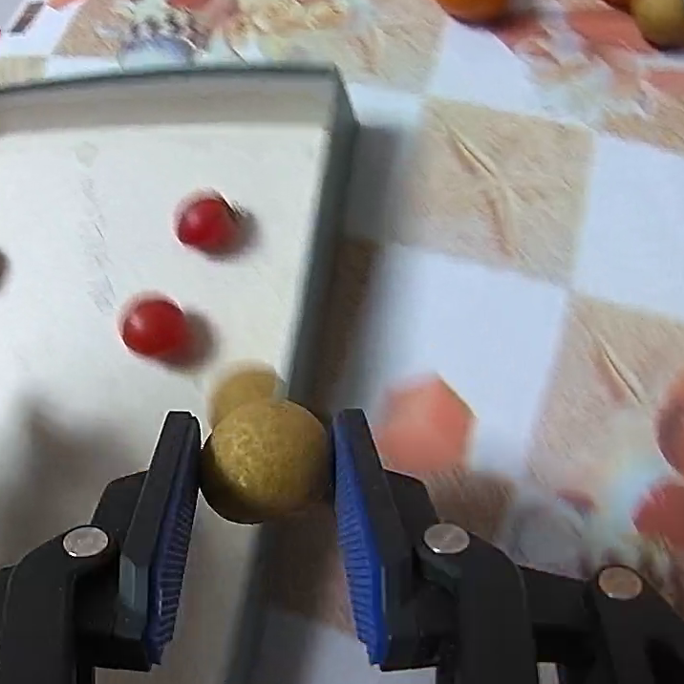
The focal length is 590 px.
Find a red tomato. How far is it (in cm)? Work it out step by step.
Pixel: (157, 331)
Opposite edges: (121, 326), (188, 326)
Size in pixels = 188 - 121 = 67 px
Physical size ≈ 2.3 cm
Distance from the camera = focal length × physical size / size in pixels = 590 × 2.3 / 67 = 20.3 cm
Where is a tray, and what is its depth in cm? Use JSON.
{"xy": [72, 176], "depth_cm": 24.8}
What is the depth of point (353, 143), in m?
0.211
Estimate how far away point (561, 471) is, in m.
0.158
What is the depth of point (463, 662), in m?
0.055
